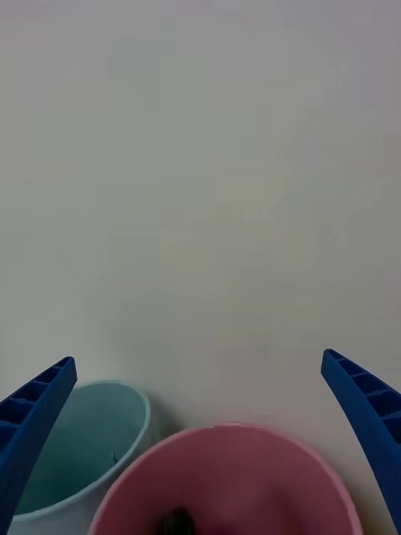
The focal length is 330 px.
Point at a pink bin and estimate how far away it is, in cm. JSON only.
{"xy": [229, 478], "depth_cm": 28.0}
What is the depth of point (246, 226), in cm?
23.0
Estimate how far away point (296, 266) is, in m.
0.219
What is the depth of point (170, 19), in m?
0.218
